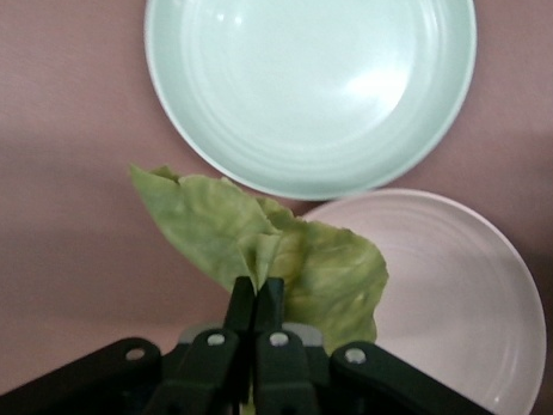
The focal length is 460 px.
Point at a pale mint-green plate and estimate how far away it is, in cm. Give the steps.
Position in the image: (312, 13)
Edges: (146, 32), (474, 32)
Size in the image = 474 - 146 = 328 px
Real size: about 19.9 cm
Depth = focal length * real size / size in the image = 460 * 19.9 / 328 = 27.9 cm
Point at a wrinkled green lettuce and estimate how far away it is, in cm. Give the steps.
Position in the image: (232, 233)
Edges: (146, 171), (373, 312)
Size in the image = sqrt((373 - 146)^2 + (312 - 171)^2) = 267 px
Real size: about 9.5 cm
Depth = focal length * real size / size in the image = 460 * 9.5 / 267 = 16.4 cm
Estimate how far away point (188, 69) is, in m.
0.29
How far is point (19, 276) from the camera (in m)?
0.30
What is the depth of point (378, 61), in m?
0.30
